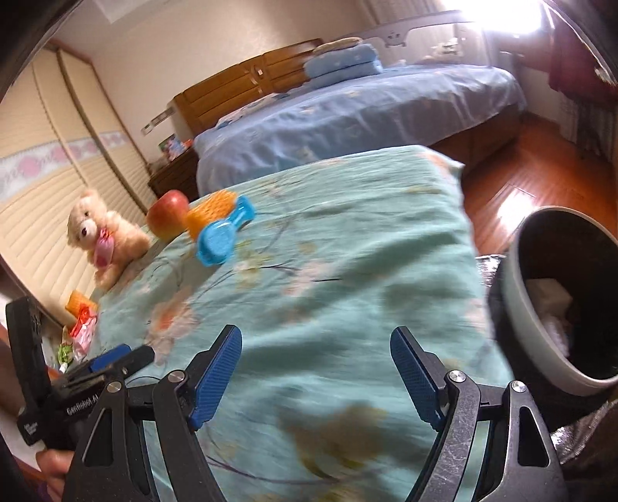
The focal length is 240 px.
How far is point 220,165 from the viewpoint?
1.617 feet

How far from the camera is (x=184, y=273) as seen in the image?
0.290 meters

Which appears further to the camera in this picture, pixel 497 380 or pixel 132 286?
pixel 132 286

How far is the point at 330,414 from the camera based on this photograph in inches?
4.62

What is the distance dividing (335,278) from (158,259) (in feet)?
1.110

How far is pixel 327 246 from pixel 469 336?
5.57 inches

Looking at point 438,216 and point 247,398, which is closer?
point 247,398

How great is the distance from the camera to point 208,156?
1.807ft

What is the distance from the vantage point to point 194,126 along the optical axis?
71.78 inches

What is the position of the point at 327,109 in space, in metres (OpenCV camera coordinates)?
(0.034, -0.396, 0.514)

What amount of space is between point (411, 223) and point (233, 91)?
2505 mm

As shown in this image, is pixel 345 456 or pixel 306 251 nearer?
pixel 345 456

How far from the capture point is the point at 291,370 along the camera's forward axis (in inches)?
5.78

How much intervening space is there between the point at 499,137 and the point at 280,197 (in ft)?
4.296

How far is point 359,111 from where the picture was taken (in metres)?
0.514

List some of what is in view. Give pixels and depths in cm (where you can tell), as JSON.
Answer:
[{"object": "blue-sheeted bed", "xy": [347, 112], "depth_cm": 51.0}, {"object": "shuttered wardrobe doors", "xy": [39, 216]}, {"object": "blue handle", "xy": [218, 241], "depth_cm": 25.4}, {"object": "bin", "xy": [541, 328]}]

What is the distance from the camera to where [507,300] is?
149 mm

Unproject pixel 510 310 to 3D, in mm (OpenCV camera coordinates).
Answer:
(160, 37, 142)
